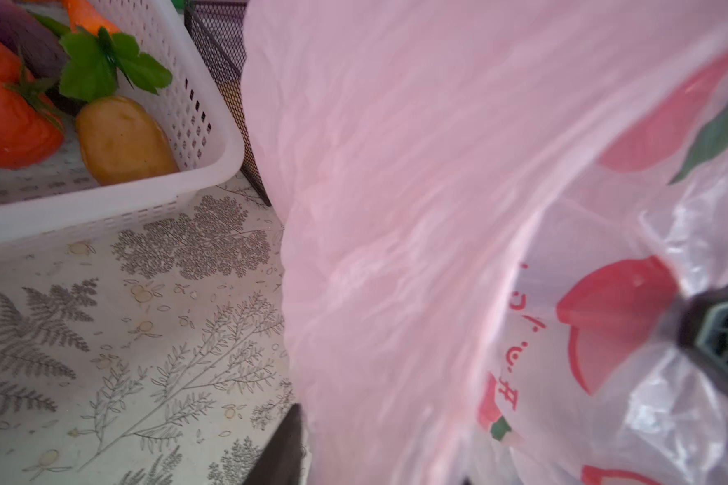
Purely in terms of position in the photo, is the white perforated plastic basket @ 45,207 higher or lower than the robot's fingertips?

Higher.

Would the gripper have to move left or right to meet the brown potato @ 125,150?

left

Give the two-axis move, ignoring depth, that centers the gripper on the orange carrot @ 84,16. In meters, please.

left: 0.230 / up: 0.157

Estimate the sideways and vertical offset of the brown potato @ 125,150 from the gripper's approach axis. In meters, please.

left: 0.179 / up: 0.063

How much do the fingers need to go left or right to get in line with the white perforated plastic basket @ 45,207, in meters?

left: 0.159

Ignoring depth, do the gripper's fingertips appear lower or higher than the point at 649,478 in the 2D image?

Higher.

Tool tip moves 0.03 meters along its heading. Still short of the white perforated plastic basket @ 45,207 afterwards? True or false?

True.

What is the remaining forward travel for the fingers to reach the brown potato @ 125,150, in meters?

0.171

